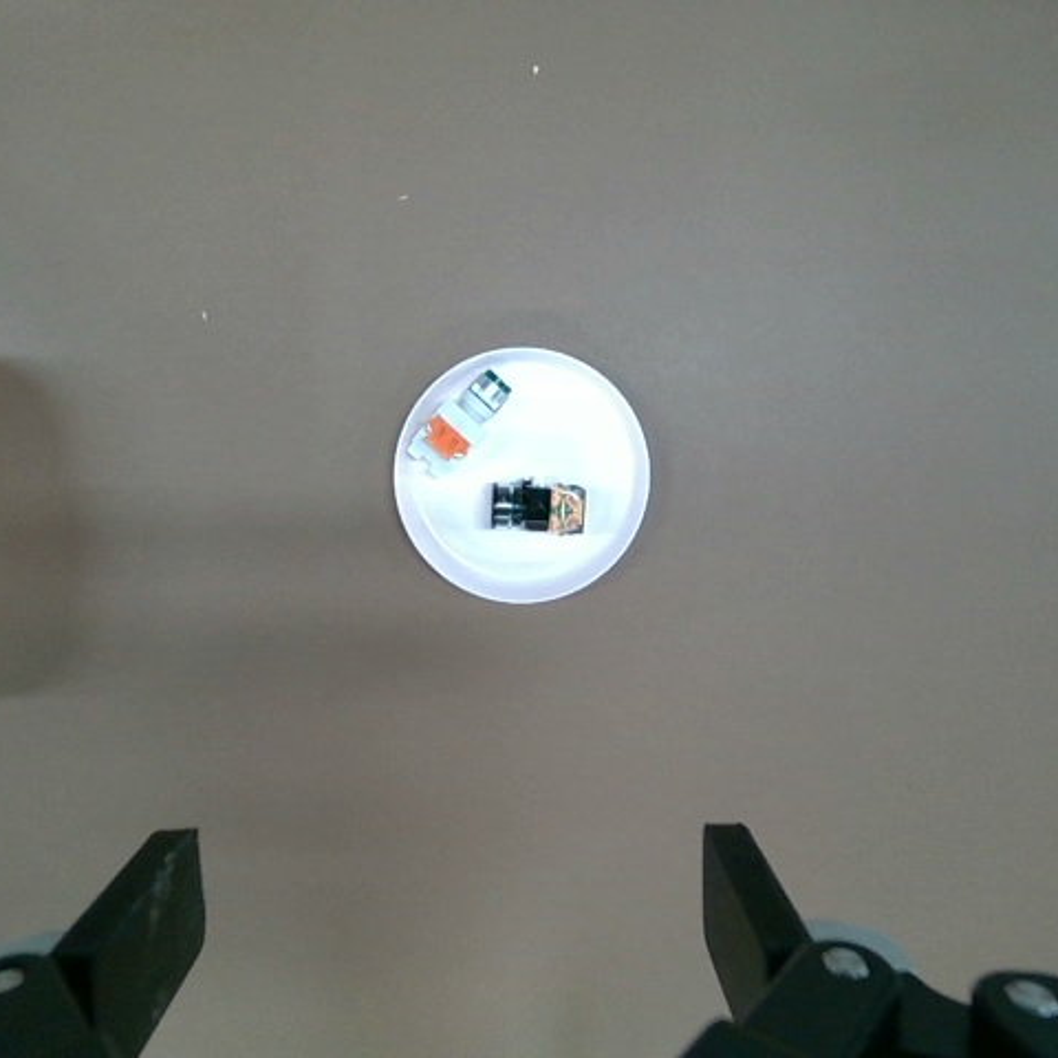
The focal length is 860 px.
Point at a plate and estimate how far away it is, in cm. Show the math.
Pixel: (563, 428)
Endpoints: (395, 476), (649, 476)
Size in pixels = 649 - 395 = 254 px
Actual size ≈ 18.3 cm
Depth = focal length · actual size / size in pixels = 860 · 18.3 / 254 = 62.0 cm
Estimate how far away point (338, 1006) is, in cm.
68.6
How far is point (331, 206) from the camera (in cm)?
60.7
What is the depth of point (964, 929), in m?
0.675
